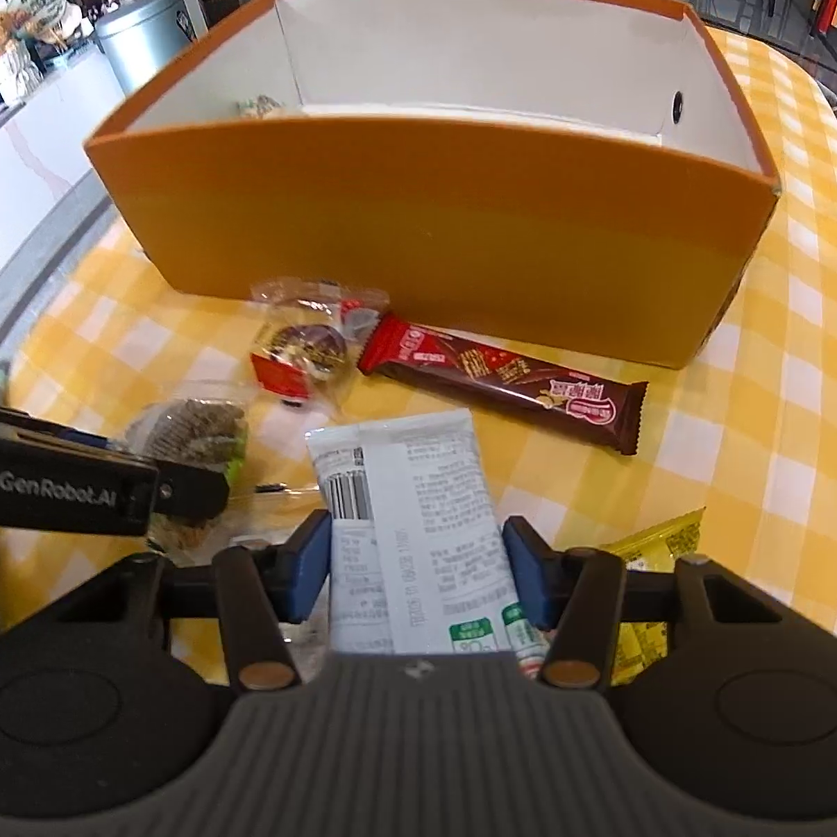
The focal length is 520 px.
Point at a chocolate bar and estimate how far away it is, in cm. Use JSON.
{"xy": [505, 379], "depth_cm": 21.8}
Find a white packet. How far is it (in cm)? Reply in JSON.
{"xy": [408, 491], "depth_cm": 14.5}
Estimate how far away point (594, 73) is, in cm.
29.1
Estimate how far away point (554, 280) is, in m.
0.201
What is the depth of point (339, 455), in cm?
15.5
